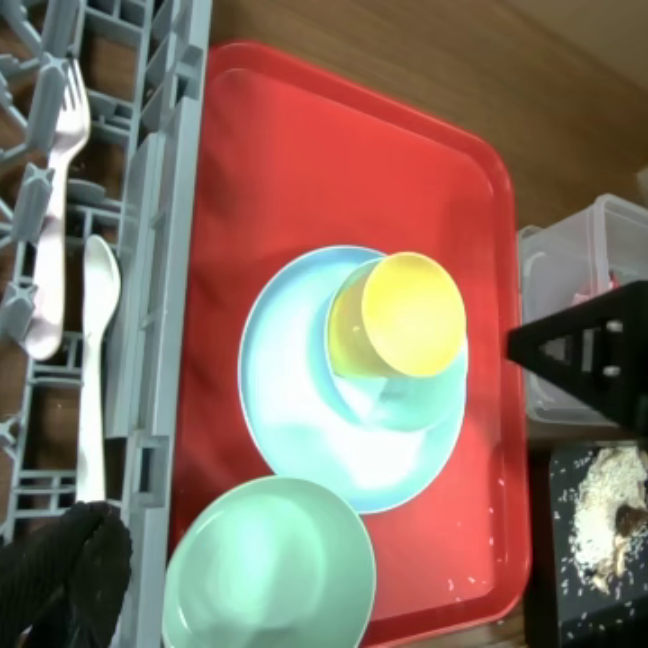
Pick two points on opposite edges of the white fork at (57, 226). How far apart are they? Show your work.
Actual size ≈ 15.4 cm
Opposite edges: (40, 359), (79, 68)
Size in the image = √((79 − 40)² + (359 − 68)²) = 294 px
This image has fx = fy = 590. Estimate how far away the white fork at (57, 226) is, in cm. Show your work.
Distance from the camera = focal length × actual size / size in the image = 590 × 15.4 / 294 = 30.9 cm
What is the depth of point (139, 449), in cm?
25.5
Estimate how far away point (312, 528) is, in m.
0.37
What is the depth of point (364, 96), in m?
0.46
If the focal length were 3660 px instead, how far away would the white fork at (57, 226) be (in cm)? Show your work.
Distance from the camera = focal length × actual size / size in the image = 3660 × 15.4 / 294 = 191.7 cm
